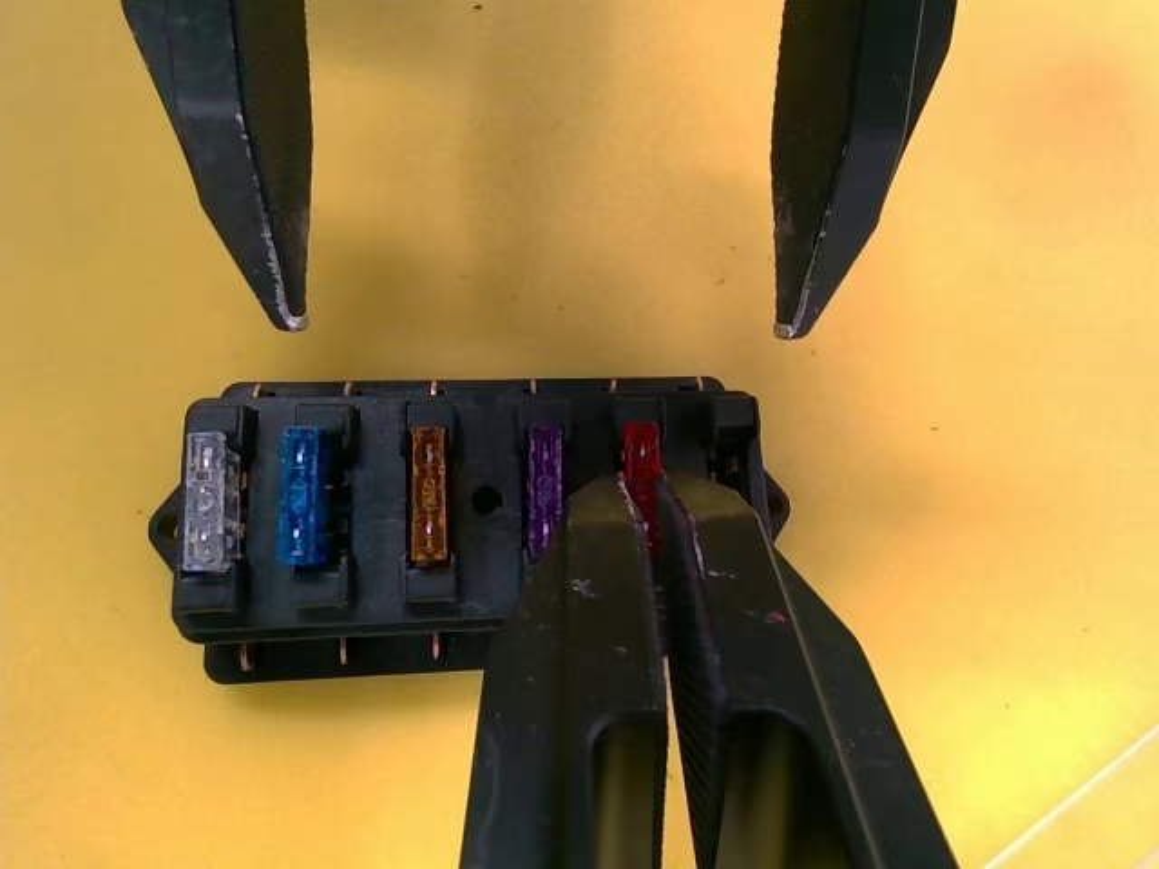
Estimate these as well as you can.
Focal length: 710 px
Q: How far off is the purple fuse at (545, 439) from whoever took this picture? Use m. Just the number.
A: 0.113
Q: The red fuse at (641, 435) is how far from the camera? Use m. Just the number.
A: 0.113
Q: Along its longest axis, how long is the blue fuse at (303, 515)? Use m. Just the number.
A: 0.020
